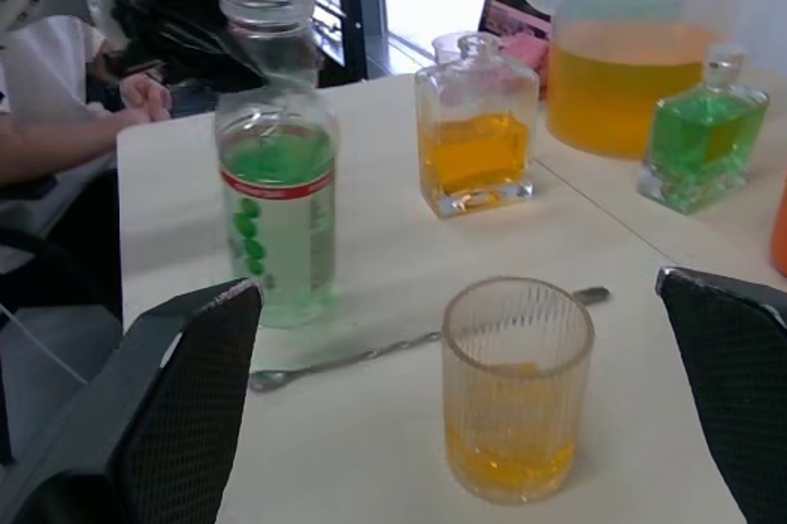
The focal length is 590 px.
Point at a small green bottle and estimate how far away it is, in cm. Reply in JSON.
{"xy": [707, 126], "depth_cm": 46.1}
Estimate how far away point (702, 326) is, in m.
0.090
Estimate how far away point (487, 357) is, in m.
0.302
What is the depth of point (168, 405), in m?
0.065
